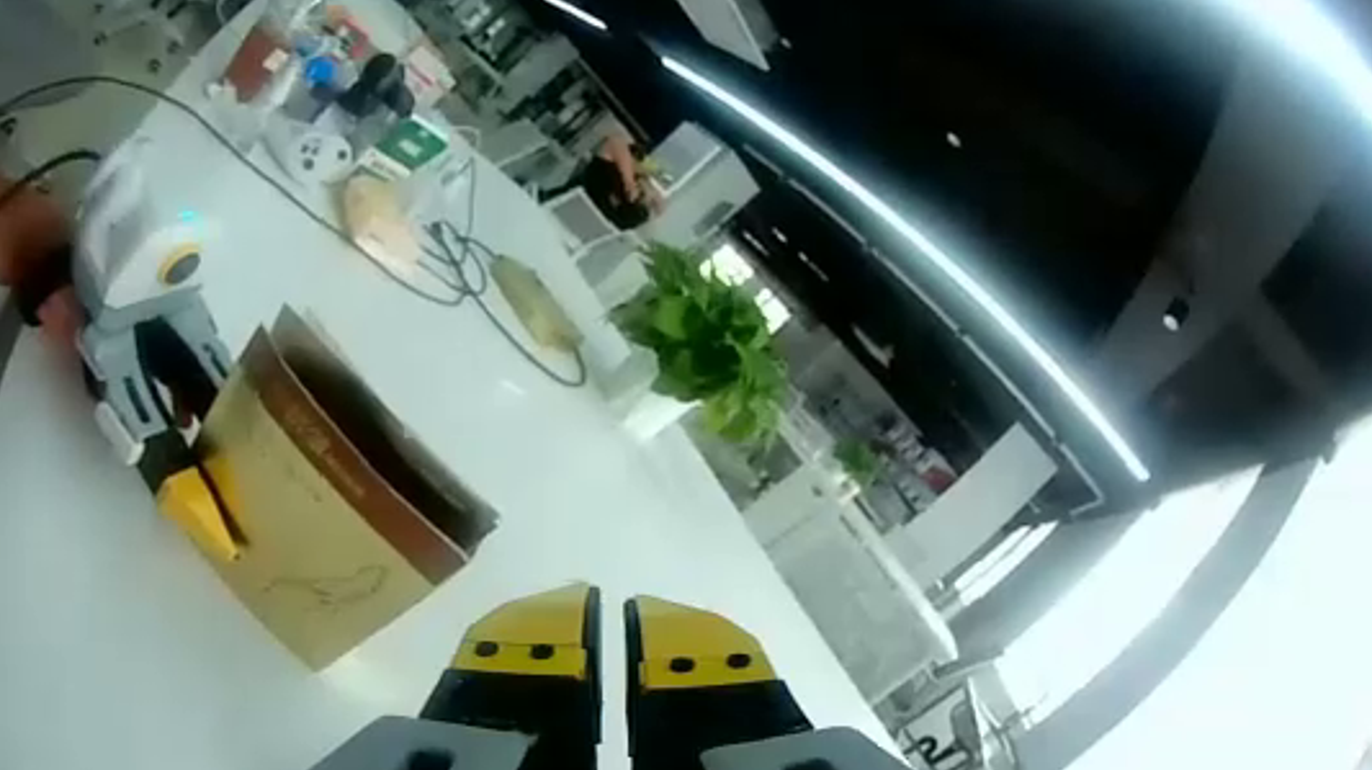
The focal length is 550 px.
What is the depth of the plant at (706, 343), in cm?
91.7
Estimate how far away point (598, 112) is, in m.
5.731
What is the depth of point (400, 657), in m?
0.274
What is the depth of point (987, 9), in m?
1.780
